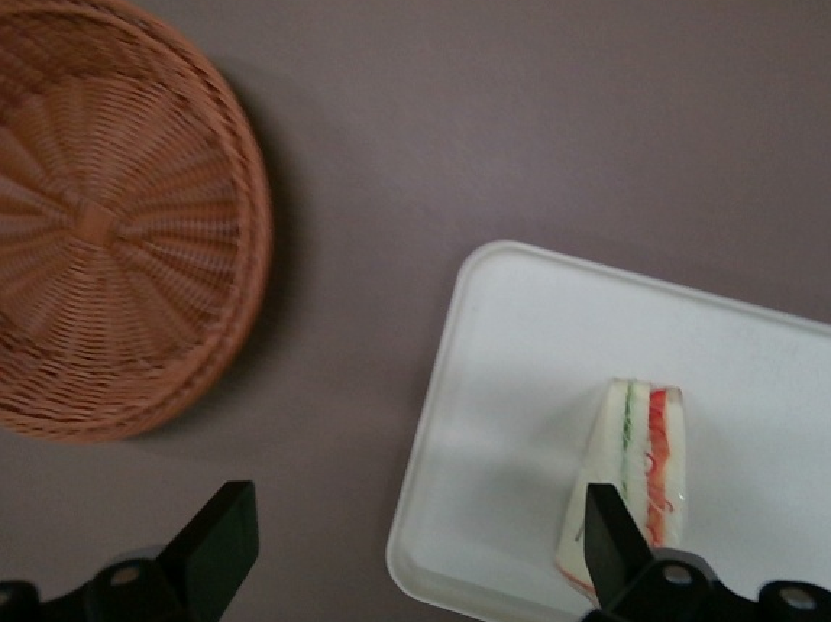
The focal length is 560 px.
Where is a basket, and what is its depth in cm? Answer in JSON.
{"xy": [107, 236], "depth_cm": 40.5}
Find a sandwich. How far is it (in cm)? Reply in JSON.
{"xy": [634, 480], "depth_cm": 34.5}
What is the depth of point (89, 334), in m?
0.415
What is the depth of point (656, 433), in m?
0.357
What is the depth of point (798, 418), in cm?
37.6
